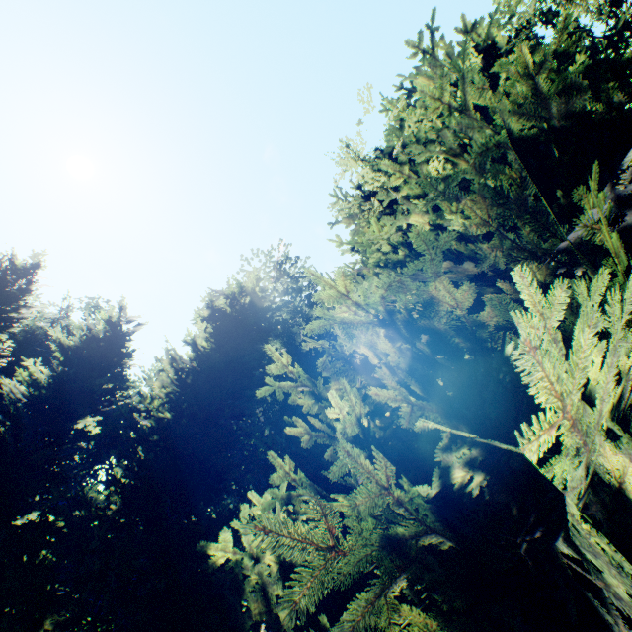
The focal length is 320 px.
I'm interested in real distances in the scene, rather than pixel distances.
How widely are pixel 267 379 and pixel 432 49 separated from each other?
473 inches

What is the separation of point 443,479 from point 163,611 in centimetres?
964

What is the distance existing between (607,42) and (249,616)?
46.5 ft

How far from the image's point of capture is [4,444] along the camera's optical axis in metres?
10.0

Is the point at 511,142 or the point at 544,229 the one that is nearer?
the point at 544,229

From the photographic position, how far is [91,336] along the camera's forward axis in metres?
12.9

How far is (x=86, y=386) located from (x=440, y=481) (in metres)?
12.8

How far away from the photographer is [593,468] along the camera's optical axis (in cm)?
197

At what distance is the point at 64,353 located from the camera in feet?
40.5

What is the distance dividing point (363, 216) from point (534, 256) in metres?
7.71

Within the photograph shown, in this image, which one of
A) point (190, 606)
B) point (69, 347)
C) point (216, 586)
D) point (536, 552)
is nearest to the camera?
point (536, 552)

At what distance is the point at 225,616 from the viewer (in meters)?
8.30

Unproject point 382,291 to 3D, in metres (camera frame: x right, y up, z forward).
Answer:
(0.98, 0.36, 4.66)

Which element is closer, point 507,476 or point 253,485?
point 507,476

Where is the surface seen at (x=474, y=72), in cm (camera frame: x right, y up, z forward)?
(307, 471, 611)

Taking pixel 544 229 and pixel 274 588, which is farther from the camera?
pixel 274 588

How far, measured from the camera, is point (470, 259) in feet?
22.3

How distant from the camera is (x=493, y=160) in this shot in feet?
21.1

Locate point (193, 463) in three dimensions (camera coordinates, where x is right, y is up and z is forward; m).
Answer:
(-3.97, -4.77, 10.21)

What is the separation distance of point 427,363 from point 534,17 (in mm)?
10731

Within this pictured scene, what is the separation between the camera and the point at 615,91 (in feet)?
17.7

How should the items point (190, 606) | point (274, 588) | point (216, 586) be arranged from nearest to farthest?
point (274, 588) < point (190, 606) < point (216, 586)

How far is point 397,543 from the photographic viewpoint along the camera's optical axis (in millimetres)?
2807
